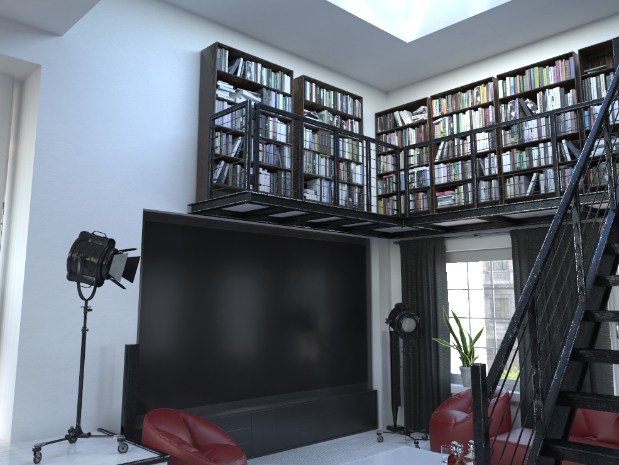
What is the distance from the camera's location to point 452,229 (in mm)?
6859

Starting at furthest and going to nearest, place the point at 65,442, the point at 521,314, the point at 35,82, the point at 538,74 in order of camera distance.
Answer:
the point at 538,74 > the point at 35,82 > the point at 65,442 > the point at 521,314

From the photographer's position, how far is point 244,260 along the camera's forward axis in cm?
602

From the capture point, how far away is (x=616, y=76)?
11.4 feet

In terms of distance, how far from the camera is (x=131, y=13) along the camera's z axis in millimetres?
5204

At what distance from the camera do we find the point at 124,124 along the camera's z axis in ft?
16.6

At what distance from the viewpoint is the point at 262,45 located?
6323mm

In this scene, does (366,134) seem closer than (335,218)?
No

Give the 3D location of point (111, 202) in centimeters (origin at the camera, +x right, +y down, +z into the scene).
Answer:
(-175, -26, 492)

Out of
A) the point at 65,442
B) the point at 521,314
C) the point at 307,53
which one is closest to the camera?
the point at 521,314

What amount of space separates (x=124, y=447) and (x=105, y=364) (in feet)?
3.23

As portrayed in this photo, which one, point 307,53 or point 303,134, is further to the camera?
point 307,53

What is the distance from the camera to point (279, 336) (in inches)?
247

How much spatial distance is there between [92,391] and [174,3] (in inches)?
147

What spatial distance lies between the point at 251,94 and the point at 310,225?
167 centimetres

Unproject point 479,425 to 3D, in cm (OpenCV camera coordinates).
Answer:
(59, 67, 198)

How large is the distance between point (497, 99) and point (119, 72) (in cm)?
413

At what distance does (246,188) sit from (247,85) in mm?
1597

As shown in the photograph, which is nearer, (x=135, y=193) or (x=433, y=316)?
(x=135, y=193)

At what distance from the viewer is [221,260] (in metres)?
5.82

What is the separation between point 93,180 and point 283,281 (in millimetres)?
2442

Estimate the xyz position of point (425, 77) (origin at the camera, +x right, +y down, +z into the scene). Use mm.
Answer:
(1547, -2057, 7347)

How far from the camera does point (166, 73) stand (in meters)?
5.42
